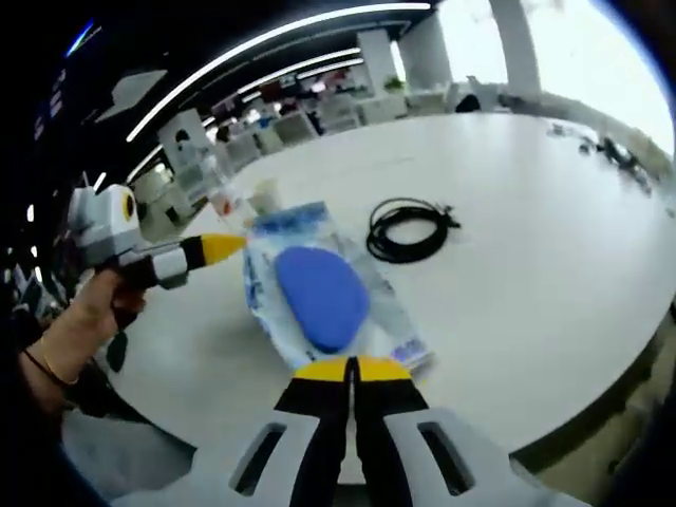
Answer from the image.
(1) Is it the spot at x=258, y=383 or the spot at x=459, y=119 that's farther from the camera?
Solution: The spot at x=459, y=119
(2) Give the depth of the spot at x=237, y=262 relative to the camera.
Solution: Around 14.1 inches
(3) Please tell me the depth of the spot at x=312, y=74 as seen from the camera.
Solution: Around 162.6 inches
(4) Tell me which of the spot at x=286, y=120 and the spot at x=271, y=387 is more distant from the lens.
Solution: The spot at x=286, y=120
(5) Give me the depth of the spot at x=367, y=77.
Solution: Around 169.2 inches
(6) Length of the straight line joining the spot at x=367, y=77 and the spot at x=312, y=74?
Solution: Around 54.2 inches
